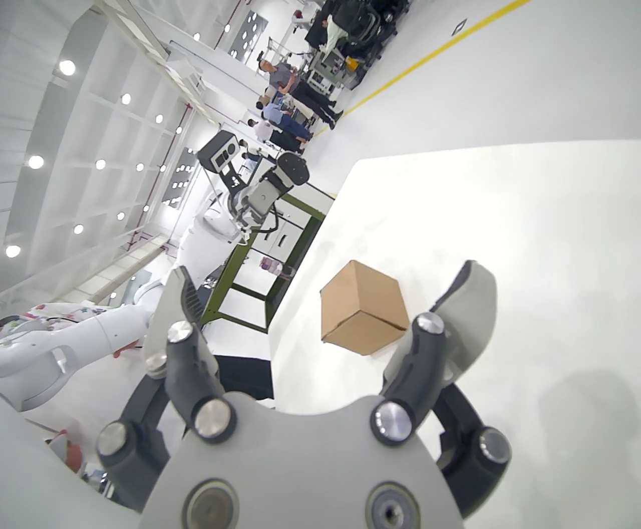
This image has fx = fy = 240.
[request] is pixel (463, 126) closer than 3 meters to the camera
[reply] yep
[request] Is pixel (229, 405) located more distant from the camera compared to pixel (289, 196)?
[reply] nope
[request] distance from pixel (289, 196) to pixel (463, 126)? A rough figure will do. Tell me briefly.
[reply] Around 1.07 meters, point to point.
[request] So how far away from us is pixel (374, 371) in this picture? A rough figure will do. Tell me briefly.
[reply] It's 0.31 meters away.
